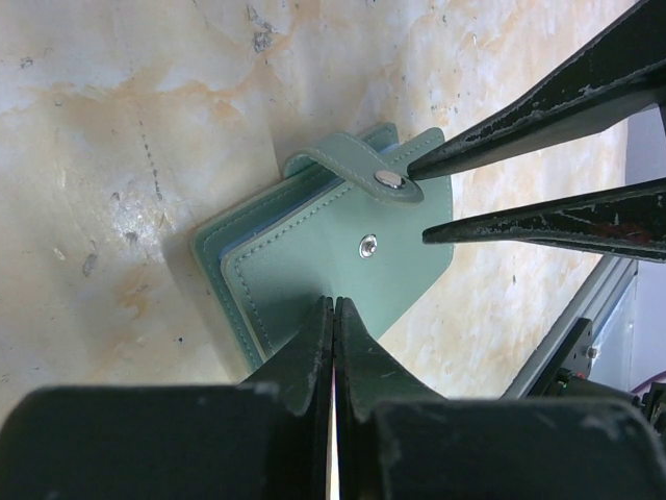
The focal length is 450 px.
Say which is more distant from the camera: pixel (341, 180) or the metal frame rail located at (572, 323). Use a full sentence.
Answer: Of pixel (341, 180) and the metal frame rail located at (572, 323), the one with the larger depth is the metal frame rail located at (572, 323).
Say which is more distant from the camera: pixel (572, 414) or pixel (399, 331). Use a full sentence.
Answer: Of pixel (572, 414) and pixel (399, 331), the one with the larger depth is pixel (399, 331).
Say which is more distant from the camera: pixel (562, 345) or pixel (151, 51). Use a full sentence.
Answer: Of pixel (562, 345) and pixel (151, 51), the one with the larger depth is pixel (562, 345).
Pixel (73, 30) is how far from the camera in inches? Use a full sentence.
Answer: The z-distance from the camera to pixel (73, 30) is 4.2 inches.
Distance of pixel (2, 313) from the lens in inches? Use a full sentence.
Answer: The distance from the camera to pixel (2, 313) is 4.1 inches.
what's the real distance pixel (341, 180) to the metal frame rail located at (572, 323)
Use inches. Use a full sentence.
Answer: The 3D distance between pixel (341, 180) and the metal frame rail located at (572, 323) comes to 14.3 inches.
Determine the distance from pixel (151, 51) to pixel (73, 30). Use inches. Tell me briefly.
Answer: Straight-line distance, pixel (151, 51) to pixel (73, 30): 0.8 inches.
